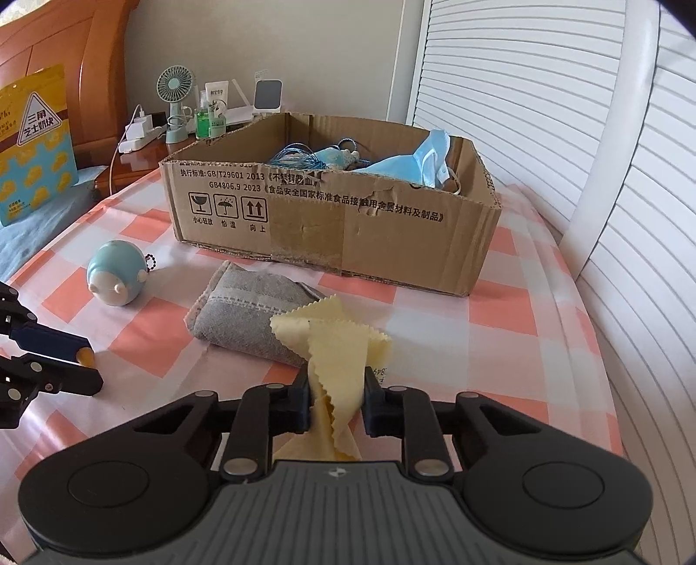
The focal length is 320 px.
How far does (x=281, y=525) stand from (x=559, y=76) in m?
0.558

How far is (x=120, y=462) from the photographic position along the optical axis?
0.048 meters

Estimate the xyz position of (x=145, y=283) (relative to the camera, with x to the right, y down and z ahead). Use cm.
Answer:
(-15.3, -1.2, 22.6)

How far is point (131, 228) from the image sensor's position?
11.15 inches

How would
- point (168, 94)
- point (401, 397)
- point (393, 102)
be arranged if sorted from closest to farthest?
point (401, 397) < point (168, 94) < point (393, 102)

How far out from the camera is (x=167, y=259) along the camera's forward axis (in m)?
0.250

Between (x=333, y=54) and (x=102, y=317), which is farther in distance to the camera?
(x=333, y=54)

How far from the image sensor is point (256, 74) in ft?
2.340

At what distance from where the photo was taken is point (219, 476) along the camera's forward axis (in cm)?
5.2

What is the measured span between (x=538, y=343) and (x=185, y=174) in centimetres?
29.1

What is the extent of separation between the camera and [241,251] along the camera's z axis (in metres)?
0.253

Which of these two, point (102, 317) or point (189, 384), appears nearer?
point (189, 384)

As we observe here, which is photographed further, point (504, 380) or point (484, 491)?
point (504, 380)

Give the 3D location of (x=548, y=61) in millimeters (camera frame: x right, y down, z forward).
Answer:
(323, -364, 315)

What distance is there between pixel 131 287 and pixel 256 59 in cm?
90.9

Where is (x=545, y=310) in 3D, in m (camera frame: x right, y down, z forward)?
(0.172, 0.010, 0.229)

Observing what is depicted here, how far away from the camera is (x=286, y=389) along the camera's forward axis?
0.100 m

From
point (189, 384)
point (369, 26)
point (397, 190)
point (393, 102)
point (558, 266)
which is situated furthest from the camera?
point (393, 102)

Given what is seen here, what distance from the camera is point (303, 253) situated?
0.239 m

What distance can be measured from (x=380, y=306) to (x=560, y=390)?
14.1 cm

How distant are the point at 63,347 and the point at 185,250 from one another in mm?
141

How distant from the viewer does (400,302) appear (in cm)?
22.8

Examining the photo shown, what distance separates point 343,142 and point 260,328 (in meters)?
0.325
